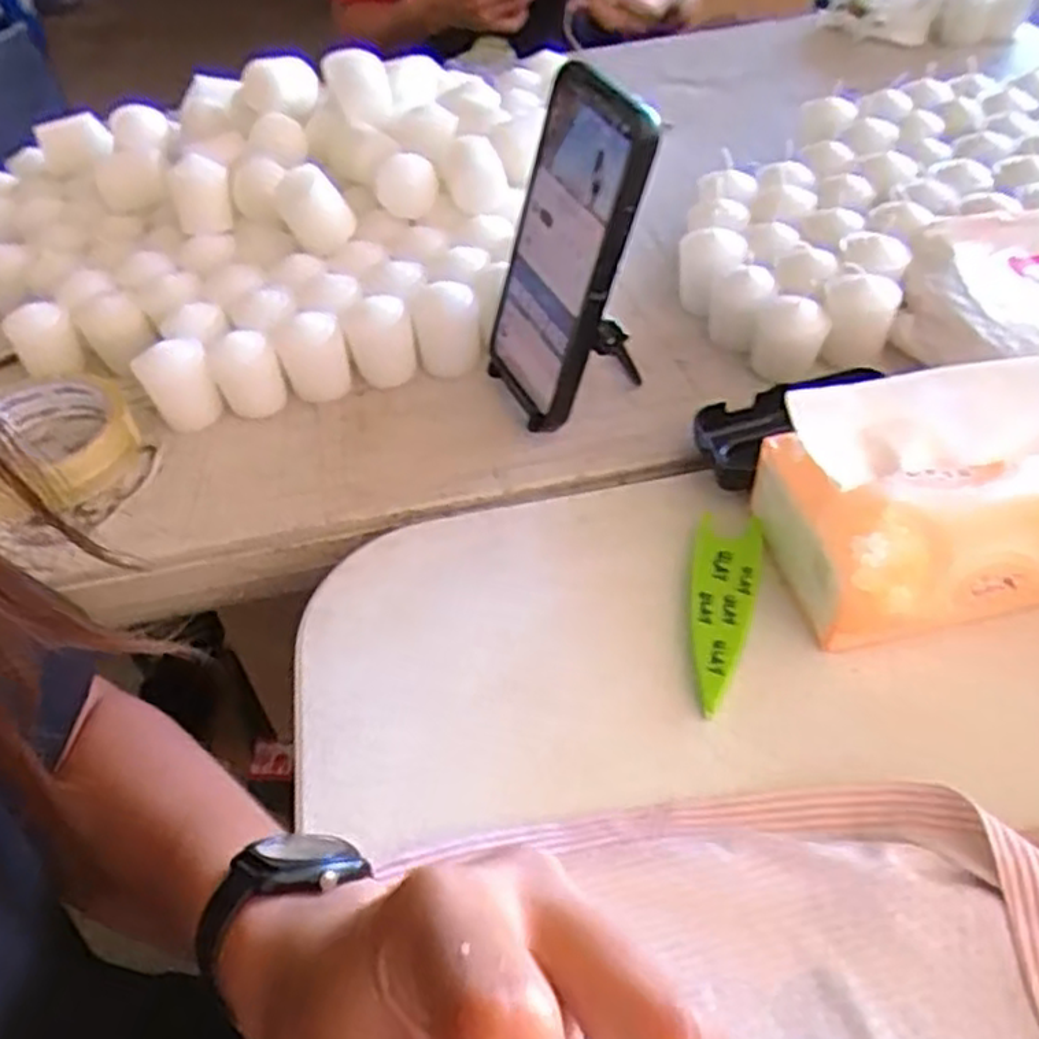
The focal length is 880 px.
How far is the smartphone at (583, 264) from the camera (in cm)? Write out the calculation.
Edges: (584, 61), (549, 432)
Actual size across the line of sight ≈ 18.7 cm
Size in the image = √((584 - 549)² + (432 - 61)²) = 373 px
Depth = focal length · actual size / size in the image = 880 · 18.7 / 373 = 44.1 cm
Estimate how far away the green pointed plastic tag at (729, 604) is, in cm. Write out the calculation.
Edges: (729, 535), (706, 718)
Actual size across the line of sight ≈ 8.3 cm
Size in the image = √((729 - 706)² + (718 - 535)²) = 184 px
Depth = focal length · actual size / size in the image = 880 · 8.3 / 184 = 39.7 cm
